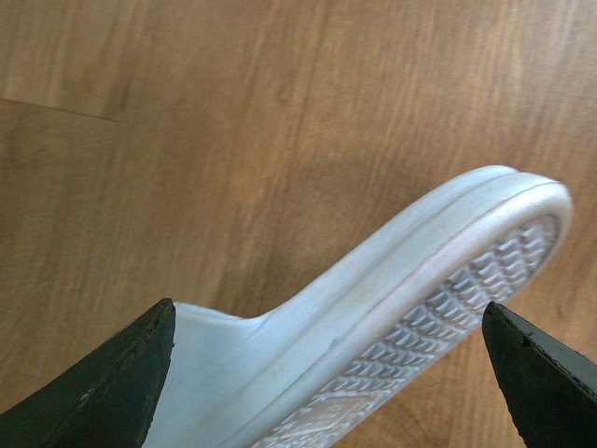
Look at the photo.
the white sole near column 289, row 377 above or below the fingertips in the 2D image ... below
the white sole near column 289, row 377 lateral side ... left
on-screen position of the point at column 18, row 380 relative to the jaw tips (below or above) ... below
